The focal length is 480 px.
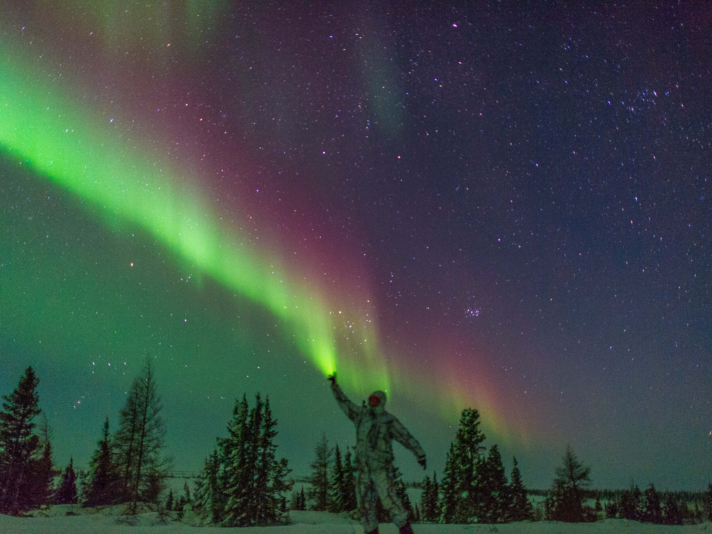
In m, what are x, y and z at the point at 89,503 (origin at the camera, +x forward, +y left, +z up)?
(34.67, 19.18, -17.10)

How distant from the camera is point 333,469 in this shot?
5438cm

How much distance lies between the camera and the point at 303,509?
60287 mm

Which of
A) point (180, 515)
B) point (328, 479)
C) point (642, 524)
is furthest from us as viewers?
point (328, 479)

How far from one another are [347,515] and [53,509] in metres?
22.7

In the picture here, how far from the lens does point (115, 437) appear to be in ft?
106

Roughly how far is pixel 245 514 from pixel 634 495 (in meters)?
44.9

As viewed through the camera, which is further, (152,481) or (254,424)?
(254,424)

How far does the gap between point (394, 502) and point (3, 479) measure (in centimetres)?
3538

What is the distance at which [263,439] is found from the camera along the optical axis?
39.9 m

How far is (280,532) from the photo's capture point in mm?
11379

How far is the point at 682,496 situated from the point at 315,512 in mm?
58006

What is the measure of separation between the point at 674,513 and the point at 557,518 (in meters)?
11.1

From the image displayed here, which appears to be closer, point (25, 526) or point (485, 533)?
point (25, 526)

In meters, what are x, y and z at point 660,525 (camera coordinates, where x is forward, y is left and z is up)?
(14.52, -9.18, -7.82)

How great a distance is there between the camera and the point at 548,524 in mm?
14891

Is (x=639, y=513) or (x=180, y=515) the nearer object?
(x=180, y=515)

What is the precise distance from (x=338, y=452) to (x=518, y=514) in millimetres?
19007

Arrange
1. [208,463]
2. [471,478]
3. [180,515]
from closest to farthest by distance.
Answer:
[180,515] → [471,478] → [208,463]

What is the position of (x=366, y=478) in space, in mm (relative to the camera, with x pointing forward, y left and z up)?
(8163, -180, -3610)

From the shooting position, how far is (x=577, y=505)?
39.7m

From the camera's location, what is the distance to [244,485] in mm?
37628

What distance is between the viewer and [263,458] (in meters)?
39.2
